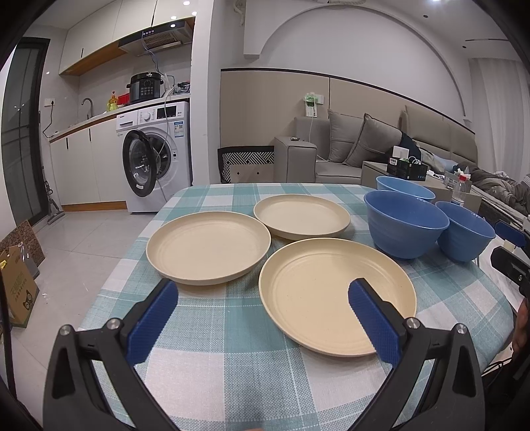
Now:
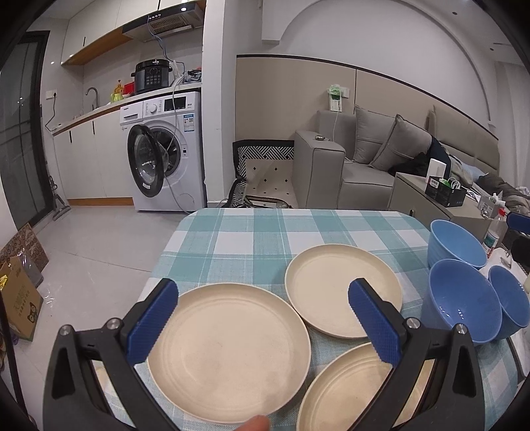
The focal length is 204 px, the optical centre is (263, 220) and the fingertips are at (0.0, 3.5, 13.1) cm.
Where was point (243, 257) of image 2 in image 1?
[224, 207]
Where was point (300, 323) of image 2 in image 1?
[266, 231]
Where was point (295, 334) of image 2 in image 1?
[262, 241]
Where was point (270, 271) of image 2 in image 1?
[244, 212]
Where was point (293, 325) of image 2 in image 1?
[260, 232]
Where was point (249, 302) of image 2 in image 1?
[228, 225]
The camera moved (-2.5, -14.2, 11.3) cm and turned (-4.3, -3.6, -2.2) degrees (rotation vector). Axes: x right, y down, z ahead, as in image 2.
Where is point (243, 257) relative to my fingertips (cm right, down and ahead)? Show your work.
Same point in image 1: (224, 207)
Lens distortion: small
Corrected for the turn = (224, 207) rotated by (4.3, 3.6, 2.2) degrees = (238, 190)
Shift in y = 190 - 257 = -67 px
Pixels from centre = 190 - 220 = -30 px
Depth = (focal length · move down - pixels from centre · move ahead) / shift = (204 · (-14.2) - (-30) · 11.3) / (-67) = (-2896.8 - (-339)) / (-67) = -2557.8 / (-67) = 38.2 cm
Right of the camera ≈ -3.8 cm
Down from the camera ≈ 7.1 cm
From the fingertips = (right, down, depth) - fingertips = (-3.8, 7.1, 38.2) - (0.0, 3.5, 13.1) = (-3.8, 3.6, 25.1) cm
Is that point where the fingertips would close? no
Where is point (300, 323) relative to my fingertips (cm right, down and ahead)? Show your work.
Same point in image 1: (266, 231)
Lens distortion: too large to triangulate
Estimated depth ≈ 23.0 cm
Right of the camera ≈ 4.6 cm
Down from the camera ≈ 12.9 cm
From the fingertips = (right, down, depth) - fingertips = (4.6, 12.9, 23.0) - (0.0, 3.5, 13.1) = (4.6, 9.4, 9.9) cm
Is that point where the fingertips would close? no
